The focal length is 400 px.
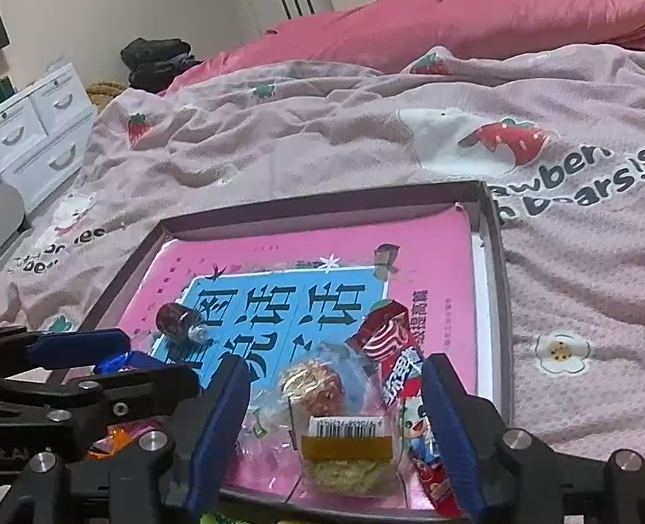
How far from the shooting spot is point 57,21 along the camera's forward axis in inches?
55.32

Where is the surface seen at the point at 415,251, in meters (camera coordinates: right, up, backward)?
(0.064, 0.007, -0.269)

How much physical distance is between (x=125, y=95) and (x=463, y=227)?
0.728 m

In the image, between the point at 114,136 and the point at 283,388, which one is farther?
the point at 114,136

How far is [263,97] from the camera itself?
0.564 m

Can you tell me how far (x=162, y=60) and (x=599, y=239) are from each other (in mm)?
2252

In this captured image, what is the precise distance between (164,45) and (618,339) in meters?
2.362

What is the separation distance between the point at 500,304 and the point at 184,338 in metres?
0.200

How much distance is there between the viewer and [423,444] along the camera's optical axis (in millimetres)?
146

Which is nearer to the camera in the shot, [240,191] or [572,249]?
[572,249]

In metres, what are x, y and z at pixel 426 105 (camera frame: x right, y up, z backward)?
(0.115, 0.176, -0.408)

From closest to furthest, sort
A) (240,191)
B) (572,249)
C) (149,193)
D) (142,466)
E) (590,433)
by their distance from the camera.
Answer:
(142,466) < (590,433) < (572,249) < (240,191) < (149,193)

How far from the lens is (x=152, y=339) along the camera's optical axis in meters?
0.287

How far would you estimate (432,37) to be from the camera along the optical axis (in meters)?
0.548

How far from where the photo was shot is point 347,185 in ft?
1.207

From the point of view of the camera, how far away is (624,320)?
0.172 meters

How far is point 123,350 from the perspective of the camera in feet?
0.650

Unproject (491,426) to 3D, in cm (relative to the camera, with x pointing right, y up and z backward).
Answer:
(3.9, -3.9, -8.0)

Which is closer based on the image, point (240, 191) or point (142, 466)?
point (142, 466)

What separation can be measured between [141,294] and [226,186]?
16.5cm

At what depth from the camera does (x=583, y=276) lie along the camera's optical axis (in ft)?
0.655

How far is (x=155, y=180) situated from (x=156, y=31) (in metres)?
2.285

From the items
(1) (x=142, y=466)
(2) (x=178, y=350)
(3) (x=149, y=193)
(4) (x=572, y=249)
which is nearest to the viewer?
(1) (x=142, y=466)
